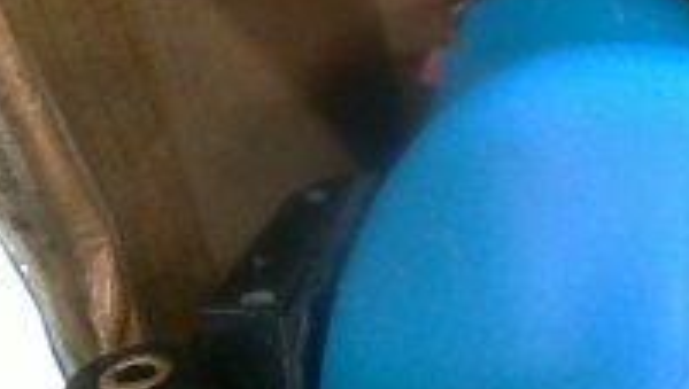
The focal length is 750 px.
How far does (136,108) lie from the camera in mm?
87

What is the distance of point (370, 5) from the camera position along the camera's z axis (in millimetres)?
211

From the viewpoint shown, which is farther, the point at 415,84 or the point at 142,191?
the point at 415,84

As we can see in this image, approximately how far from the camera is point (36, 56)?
7.1 cm

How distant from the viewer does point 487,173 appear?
6.4 cm

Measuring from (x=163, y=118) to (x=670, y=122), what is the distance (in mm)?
58

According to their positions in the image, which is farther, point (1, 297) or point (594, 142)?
point (1, 297)

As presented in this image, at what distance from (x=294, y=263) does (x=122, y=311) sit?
0.019 m

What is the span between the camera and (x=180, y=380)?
7.1 cm

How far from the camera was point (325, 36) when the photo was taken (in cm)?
16.4

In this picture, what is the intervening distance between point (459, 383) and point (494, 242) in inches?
0.47

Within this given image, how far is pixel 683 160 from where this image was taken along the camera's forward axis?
5.9cm

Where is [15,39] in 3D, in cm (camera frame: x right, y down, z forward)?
(-2.7, -1.3, 6.9)

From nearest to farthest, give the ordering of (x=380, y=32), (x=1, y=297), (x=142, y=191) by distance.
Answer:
1. (x=142, y=191)
2. (x=380, y=32)
3. (x=1, y=297)

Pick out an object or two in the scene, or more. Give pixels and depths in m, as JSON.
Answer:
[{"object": "box", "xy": [198, 25], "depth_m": 0.104}, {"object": "blue bottle", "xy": [614, 266], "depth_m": 0.058}]

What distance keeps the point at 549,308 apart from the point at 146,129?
0.165 ft

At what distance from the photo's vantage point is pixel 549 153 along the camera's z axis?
0.203 feet

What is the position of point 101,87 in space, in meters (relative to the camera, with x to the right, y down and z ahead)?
(-0.024, -0.011, 0.081)
